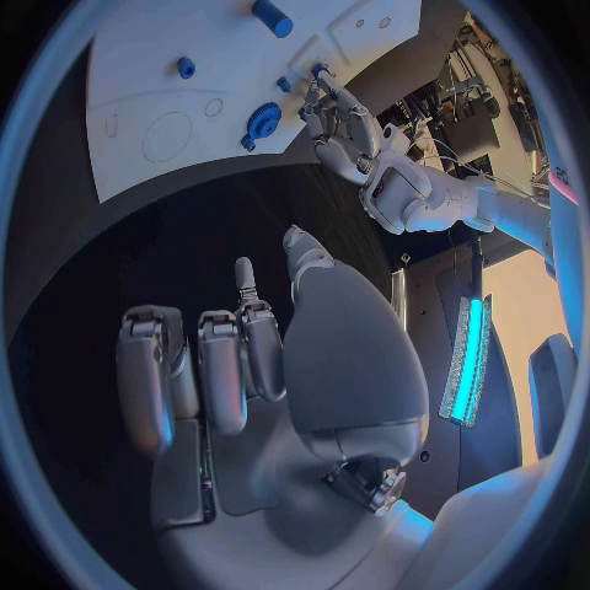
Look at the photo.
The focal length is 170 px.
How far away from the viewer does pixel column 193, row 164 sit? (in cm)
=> That's 19.9 cm.
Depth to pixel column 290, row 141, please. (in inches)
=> About 13.5 in.
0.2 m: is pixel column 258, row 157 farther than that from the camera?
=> Yes.
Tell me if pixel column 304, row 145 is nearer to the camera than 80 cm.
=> Yes.
